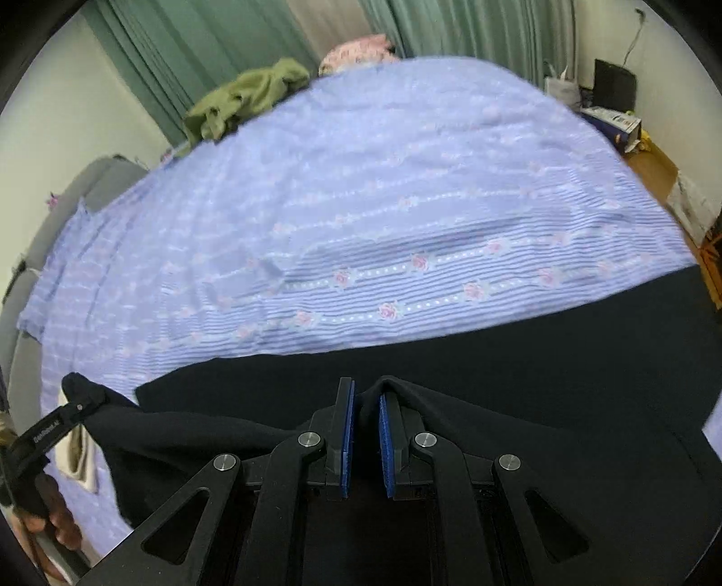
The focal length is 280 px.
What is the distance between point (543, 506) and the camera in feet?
0.15

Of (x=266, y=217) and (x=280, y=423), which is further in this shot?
(x=266, y=217)

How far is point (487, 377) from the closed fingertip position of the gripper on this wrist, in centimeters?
13.6

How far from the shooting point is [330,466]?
6.6 centimetres

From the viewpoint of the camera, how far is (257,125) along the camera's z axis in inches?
27.52

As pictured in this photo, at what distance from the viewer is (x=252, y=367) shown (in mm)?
260

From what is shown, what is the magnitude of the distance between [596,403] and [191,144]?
5.384 ft

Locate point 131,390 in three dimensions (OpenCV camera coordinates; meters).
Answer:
(-0.391, 0.134, 0.330)

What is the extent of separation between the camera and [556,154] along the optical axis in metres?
0.33

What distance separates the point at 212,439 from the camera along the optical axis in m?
0.16

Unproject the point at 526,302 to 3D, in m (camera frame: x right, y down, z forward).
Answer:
(0.156, -0.008, 0.239)

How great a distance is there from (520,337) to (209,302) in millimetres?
384

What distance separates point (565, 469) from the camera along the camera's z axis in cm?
15.1

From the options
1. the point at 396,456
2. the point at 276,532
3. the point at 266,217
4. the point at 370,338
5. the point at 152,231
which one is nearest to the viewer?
the point at 276,532

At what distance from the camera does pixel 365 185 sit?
1.207 ft

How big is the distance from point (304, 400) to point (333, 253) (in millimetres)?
173

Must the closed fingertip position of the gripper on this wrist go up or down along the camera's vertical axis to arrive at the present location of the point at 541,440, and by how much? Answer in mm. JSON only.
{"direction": "down", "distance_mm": 65}

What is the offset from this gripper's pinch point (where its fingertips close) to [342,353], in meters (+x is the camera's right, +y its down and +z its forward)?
(-0.023, 0.003, 0.128)

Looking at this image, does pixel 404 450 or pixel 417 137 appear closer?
pixel 404 450

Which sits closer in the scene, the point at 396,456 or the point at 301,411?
the point at 396,456

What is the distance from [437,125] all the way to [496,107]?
0.18 m

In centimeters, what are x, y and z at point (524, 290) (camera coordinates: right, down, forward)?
(15.7, -2.0, 24.4)

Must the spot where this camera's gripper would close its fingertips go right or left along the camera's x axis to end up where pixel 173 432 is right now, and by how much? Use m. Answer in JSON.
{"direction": "left", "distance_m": 0.149}

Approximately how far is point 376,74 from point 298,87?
32.3cm

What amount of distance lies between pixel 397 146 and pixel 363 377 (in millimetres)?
375

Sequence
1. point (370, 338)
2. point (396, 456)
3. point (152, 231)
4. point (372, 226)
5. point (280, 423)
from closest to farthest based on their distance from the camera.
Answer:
1. point (396, 456)
2. point (280, 423)
3. point (370, 338)
4. point (372, 226)
5. point (152, 231)

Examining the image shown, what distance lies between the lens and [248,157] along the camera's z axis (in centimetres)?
54.6
